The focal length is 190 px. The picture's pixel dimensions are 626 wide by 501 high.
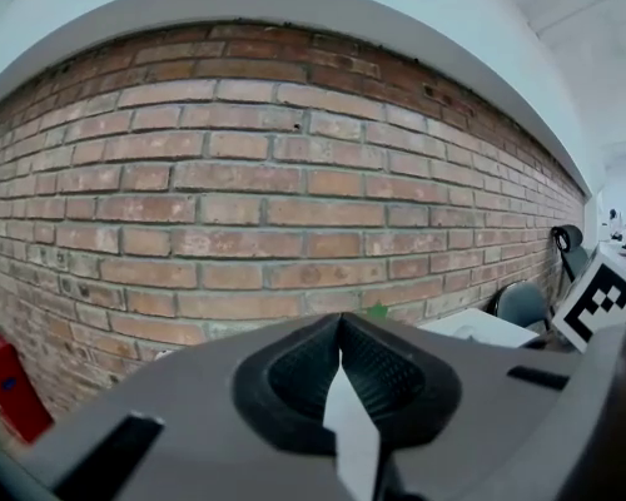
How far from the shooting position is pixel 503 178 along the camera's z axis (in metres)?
0.42

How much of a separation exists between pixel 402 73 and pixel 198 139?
1.617 feet

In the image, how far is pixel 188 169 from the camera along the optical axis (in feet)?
0.94

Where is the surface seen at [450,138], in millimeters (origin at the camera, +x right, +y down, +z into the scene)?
(357, -289, 363)

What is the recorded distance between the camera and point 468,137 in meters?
0.37

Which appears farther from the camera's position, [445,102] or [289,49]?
[445,102]

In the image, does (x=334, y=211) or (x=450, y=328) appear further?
(x=450, y=328)

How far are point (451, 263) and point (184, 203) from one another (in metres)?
0.60

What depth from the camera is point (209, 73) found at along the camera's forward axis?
257mm

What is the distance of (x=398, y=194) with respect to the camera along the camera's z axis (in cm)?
35.8

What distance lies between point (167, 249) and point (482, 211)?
2.527 feet

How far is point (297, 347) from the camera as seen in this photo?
0.08m

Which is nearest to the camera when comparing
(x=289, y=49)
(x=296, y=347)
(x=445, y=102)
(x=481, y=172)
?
(x=296, y=347)

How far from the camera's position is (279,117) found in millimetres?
298

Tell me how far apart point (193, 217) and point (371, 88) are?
44.7 centimetres

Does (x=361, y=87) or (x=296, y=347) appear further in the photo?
(x=361, y=87)

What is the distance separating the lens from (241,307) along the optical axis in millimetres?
339

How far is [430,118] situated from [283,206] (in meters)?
0.42

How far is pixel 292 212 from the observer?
1.080 feet

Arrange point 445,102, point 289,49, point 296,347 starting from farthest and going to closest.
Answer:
1. point 445,102
2. point 289,49
3. point 296,347

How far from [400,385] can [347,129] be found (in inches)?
15.36

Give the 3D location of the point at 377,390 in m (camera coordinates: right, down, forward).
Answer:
(0.029, 0.069, 0.080)

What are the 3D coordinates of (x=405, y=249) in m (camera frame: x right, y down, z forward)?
(0.199, 0.002, 0.381)
